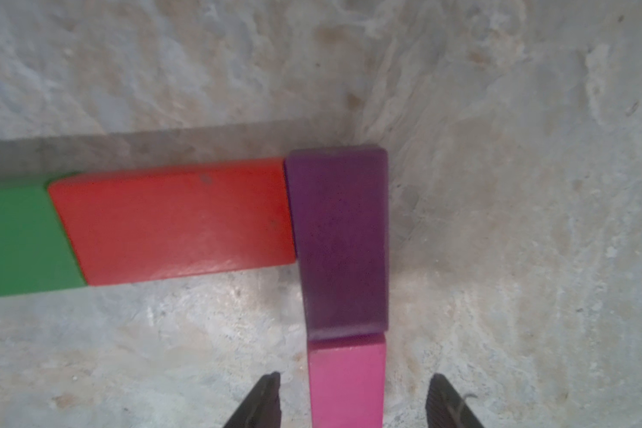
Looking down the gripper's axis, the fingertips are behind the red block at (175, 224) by 1 cm.
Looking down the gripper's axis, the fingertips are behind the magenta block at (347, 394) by 1 cm.
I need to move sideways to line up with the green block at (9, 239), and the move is 9 cm left.
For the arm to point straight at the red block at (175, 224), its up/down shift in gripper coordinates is 5 cm up.
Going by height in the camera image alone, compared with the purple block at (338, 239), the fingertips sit lower.
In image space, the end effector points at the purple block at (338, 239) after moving up.
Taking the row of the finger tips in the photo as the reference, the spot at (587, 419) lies below it.
